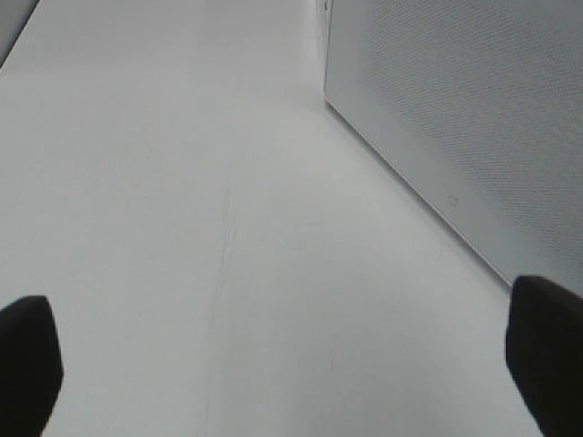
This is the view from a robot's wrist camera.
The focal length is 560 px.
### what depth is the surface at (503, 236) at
39.7 centimetres

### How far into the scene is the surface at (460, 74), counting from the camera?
36.1 centimetres

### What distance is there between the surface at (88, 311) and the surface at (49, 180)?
14.0 centimetres

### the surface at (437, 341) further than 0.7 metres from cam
No

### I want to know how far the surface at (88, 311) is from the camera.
40.9 centimetres

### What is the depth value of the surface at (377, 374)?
38.3 centimetres

